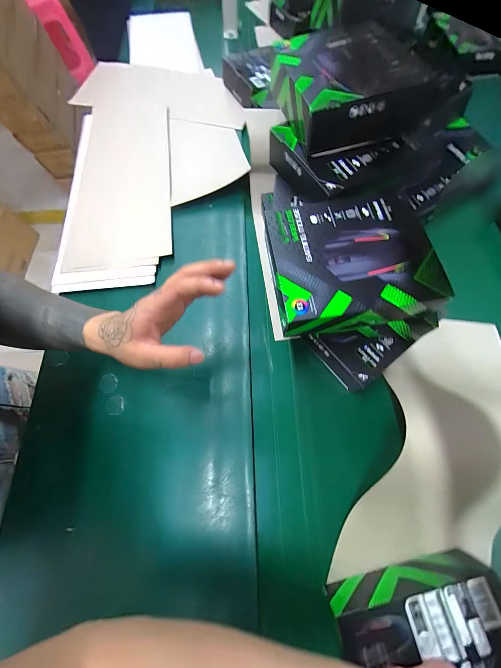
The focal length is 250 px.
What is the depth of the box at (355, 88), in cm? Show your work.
Opposite edges: (282, 113), (460, 70)
Actual span: about 25.6 cm
Span in the image = sqrt((460 - 282)^2 + (113 - 70)^2) = 183 px
Distance = focal length * actual span / span in the image = 250 * 25.6 / 183 = 35.0 cm
